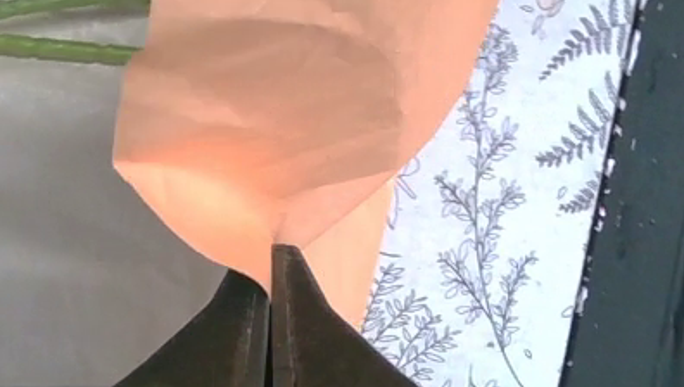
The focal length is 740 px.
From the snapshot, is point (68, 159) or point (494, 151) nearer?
point (68, 159)

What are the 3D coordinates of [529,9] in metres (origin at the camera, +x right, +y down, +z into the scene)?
(0.065, -0.064, 0.261)

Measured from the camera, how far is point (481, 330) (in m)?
0.261

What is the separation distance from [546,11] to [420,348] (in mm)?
125

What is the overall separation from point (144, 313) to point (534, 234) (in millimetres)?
137

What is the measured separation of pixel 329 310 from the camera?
107mm

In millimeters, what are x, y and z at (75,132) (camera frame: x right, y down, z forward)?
(-76, -17, 206)

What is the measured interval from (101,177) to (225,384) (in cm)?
14.4

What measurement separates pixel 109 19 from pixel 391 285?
0.399 feet

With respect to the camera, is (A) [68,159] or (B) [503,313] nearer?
(A) [68,159]

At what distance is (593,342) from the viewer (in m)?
0.278

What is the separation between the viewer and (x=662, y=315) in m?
0.290

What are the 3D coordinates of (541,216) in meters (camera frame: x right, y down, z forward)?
(0.069, 0.008, 0.267)

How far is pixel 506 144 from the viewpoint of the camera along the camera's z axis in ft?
0.854

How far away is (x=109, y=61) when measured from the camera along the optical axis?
20.8 cm

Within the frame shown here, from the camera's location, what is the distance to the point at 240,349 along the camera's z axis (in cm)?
9.1

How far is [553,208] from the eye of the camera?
269mm

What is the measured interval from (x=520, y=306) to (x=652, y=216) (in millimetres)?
64

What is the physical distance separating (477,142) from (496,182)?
0.051ft

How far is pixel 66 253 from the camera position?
8.16 inches
